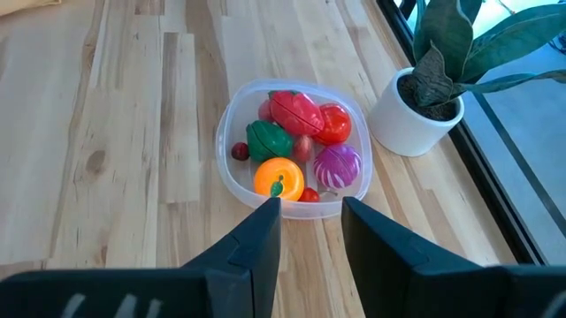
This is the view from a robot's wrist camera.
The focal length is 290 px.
Q1. Where along the depth axis is the white pot at (416, 119), counting from the camera? (Unit: cm) Just the number.
A1. 34.4

Q2. How far into the scene is the produce at (299, 142), counting from the camera? (Unit: cm) Just the number.
A2. 33.4

Q3. Length of the straight line joining the produce at (299, 142) and the white pot at (416, 119)? (Unit: cm) Just the number.
A3. 14.3

Q4. Please tell me the depth of the surface at (9, 266) as seen from the camera. (Unit: cm) Just the number.
A4. 25.4

Q5. The surface at (512, 227) and the surface at (472, 105): how much farther off is the second one? (Unit: cm) Just the number.
A5. 172.0

